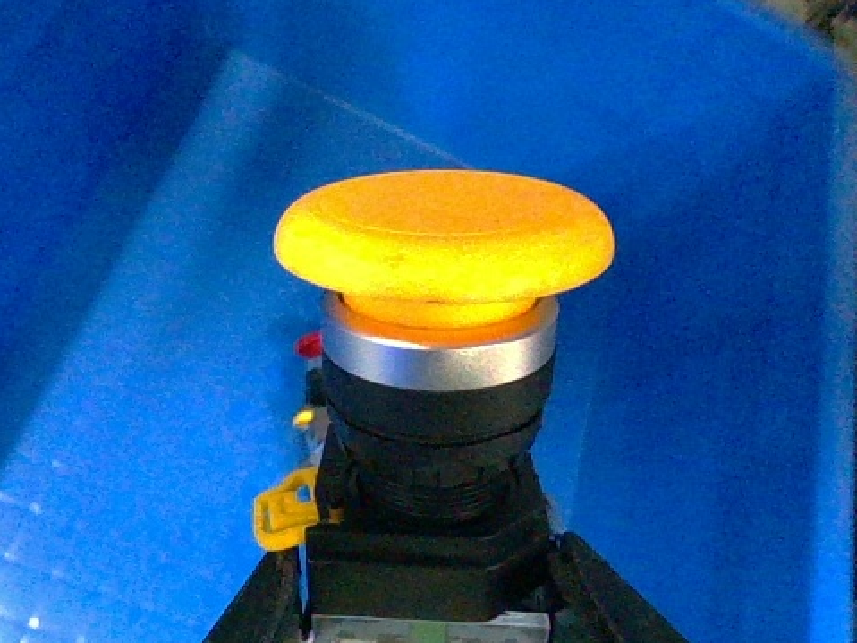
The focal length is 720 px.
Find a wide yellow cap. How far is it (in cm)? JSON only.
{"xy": [424, 249], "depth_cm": 7.3}
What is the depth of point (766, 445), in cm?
28.3
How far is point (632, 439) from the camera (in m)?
0.37
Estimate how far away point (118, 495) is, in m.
0.33
